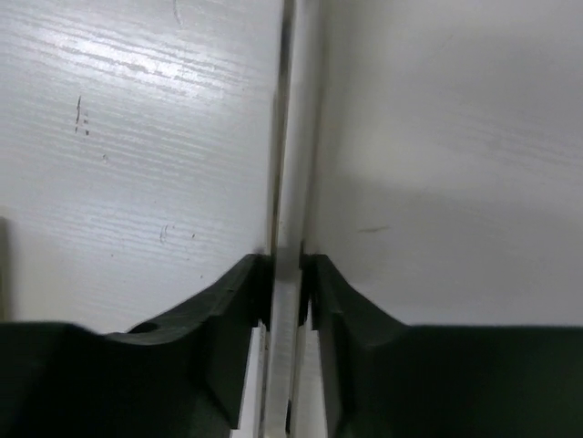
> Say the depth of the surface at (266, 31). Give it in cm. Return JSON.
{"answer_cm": 12.1}
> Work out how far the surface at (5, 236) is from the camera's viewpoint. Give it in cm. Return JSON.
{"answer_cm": 15.0}
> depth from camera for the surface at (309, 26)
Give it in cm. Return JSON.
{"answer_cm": 12.0}
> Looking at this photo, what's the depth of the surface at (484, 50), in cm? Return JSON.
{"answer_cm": 12.0}
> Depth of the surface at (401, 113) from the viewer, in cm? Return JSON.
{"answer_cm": 12.8}
